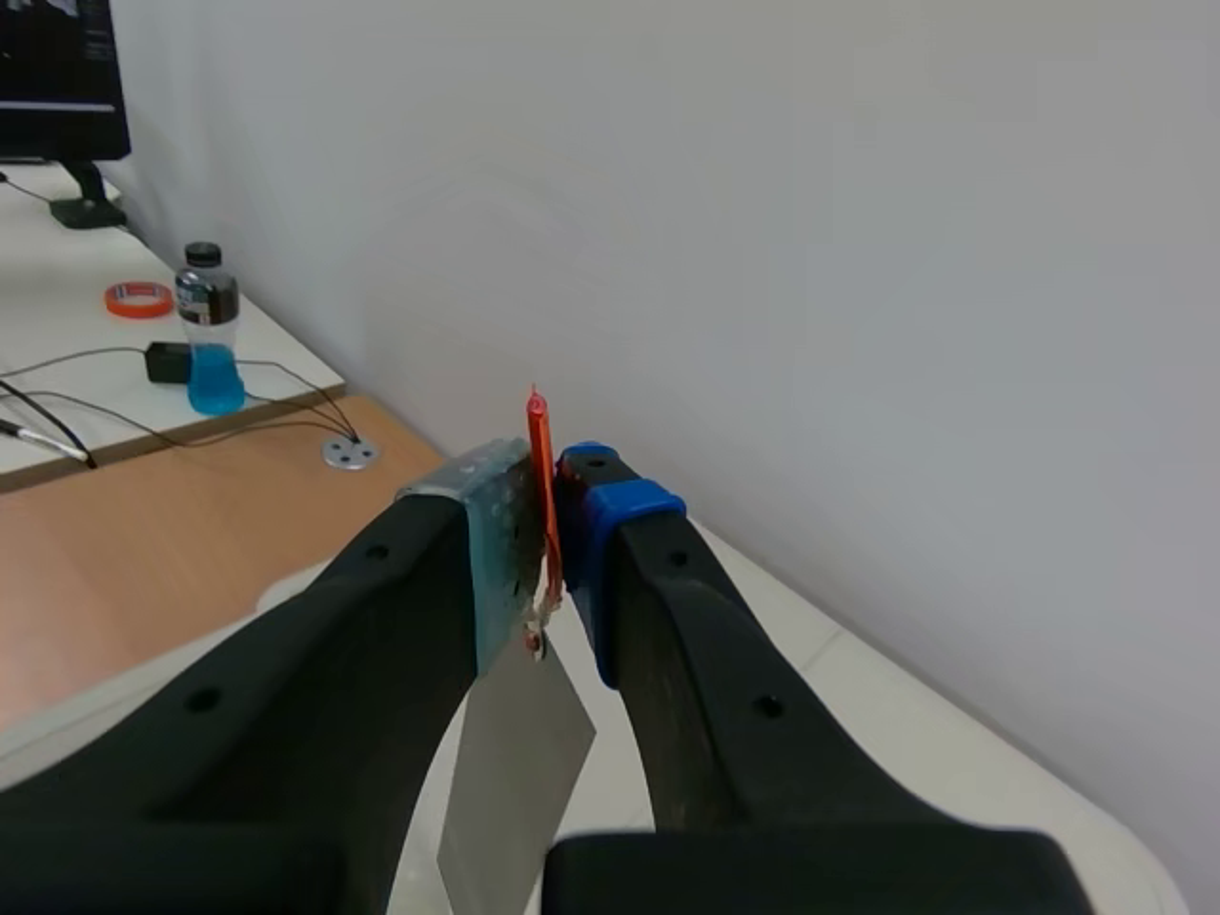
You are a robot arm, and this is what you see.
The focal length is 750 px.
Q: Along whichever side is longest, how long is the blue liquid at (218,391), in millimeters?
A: Approximately 92 millimeters
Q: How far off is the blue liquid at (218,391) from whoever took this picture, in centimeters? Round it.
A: Approximately 98 centimeters
